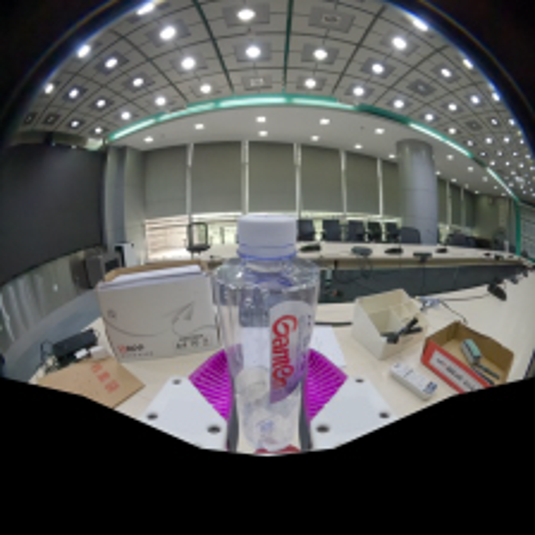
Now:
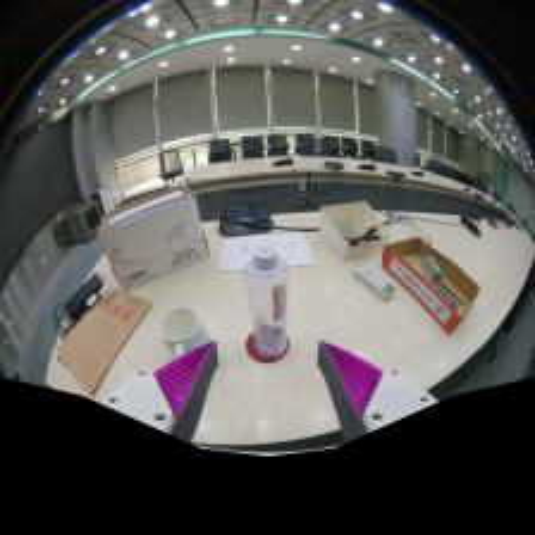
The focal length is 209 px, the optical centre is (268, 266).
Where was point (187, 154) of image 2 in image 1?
[216, 230]
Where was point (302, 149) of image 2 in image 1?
[328, 235]
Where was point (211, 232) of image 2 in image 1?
[225, 319]
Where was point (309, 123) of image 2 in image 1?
[335, 207]
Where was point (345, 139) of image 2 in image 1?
[369, 223]
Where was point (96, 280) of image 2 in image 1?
[91, 336]
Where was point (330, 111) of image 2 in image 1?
[356, 193]
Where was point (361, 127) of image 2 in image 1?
[385, 209]
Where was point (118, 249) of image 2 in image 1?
[114, 313]
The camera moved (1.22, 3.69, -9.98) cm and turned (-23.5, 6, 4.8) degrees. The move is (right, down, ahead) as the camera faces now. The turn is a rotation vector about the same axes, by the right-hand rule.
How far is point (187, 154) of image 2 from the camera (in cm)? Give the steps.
Same point in image 1: (216, 230)
Lens distortion: too large to triangulate
Depth by eye ≈ 413.2 cm
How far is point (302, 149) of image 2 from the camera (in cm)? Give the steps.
Same point in image 1: (328, 235)
Lens distortion: too large to triangulate
Depth by eye ≈ 446.9 cm
